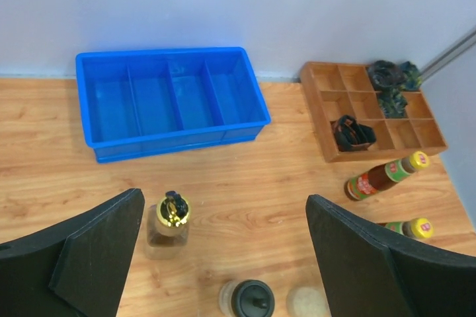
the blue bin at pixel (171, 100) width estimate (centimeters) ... 21
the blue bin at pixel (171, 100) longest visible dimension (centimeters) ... 35
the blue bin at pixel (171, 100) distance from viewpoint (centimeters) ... 62
